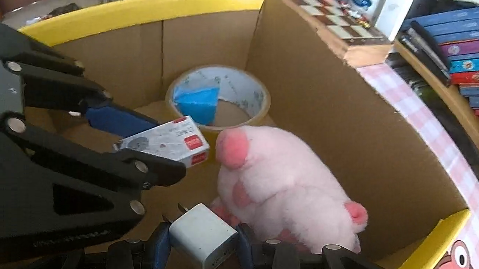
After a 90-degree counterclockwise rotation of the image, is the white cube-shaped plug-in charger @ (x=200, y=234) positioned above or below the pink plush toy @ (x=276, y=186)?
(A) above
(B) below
(B)
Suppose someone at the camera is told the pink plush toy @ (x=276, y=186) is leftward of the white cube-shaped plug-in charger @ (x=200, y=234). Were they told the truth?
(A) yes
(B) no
(B)
